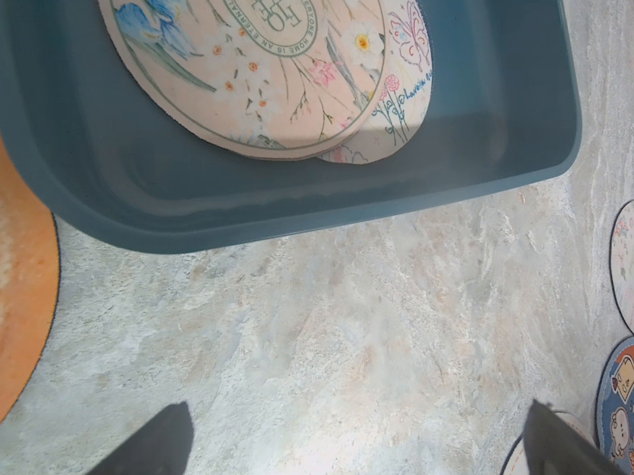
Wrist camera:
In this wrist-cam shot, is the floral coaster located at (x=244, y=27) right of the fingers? no
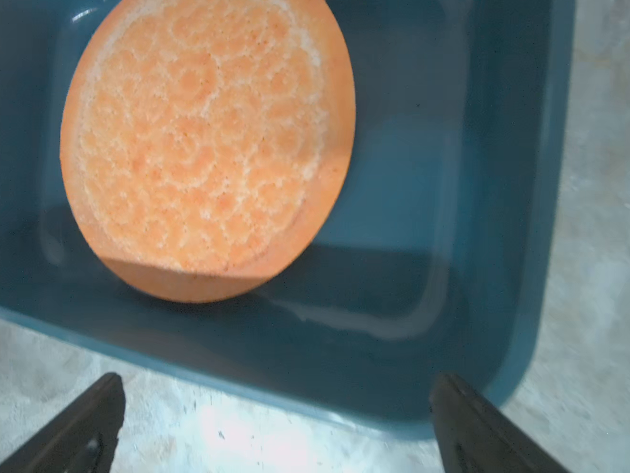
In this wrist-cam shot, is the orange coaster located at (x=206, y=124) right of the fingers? no
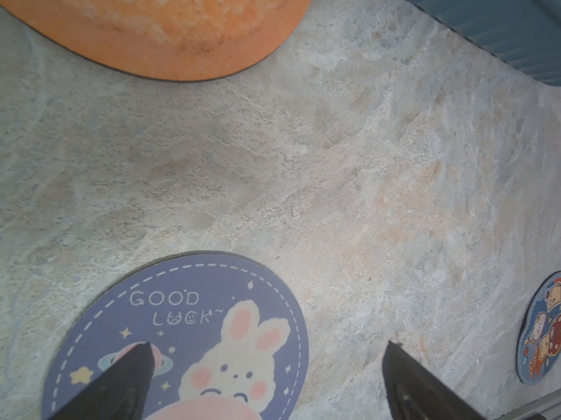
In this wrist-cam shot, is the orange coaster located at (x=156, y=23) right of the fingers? no
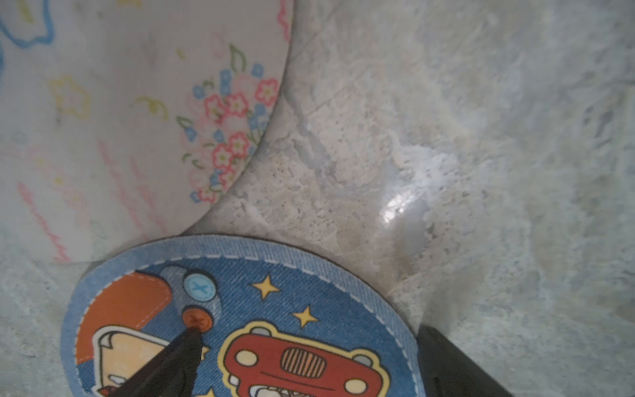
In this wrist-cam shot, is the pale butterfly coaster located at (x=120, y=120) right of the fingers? no
